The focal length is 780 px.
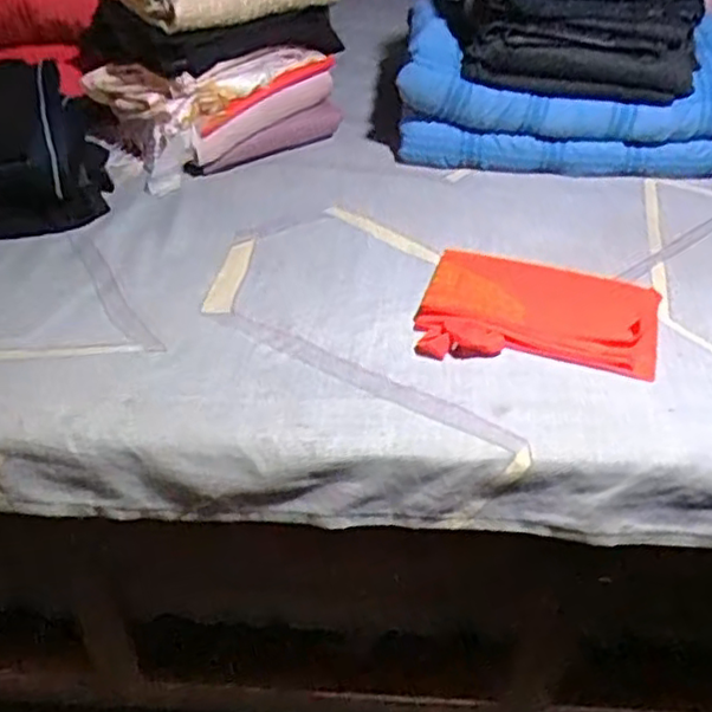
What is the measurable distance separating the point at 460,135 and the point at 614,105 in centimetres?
19.9

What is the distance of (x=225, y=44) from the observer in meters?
1.016

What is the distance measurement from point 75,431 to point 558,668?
63.6 centimetres

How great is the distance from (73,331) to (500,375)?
17.32 inches

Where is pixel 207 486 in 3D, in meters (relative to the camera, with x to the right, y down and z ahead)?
(-0.137, 0.120, 0.711)

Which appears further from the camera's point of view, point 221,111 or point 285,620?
point 221,111

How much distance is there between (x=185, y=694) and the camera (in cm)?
101.7

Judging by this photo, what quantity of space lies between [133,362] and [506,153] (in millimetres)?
600

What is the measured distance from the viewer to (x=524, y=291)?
84.7 cm

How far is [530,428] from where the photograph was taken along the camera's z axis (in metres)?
0.711

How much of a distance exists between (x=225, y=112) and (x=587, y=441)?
64.0cm

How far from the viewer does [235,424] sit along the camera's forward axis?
0.717 m

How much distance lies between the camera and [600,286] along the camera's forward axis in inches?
34.40

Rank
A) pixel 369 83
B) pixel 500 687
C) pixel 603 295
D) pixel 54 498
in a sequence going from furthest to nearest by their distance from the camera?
1. pixel 369 83
2. pixel 500 687
3. pixel 603 295
4. pixel 54 498

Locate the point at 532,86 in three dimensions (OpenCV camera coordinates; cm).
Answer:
(23.0, -35.1, 101.7)

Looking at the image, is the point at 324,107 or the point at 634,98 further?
the point at 324,107

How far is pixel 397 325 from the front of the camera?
822 millimetres

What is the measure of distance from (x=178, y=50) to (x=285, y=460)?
599 mm

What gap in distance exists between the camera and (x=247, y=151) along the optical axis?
3.572 ft

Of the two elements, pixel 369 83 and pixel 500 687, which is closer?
pixel 500 687

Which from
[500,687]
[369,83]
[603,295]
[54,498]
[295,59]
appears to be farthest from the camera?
[369,83]

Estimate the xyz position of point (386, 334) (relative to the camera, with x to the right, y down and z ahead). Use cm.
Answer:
(3.1, -2.3, 81.2)

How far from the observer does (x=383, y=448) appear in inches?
27.29
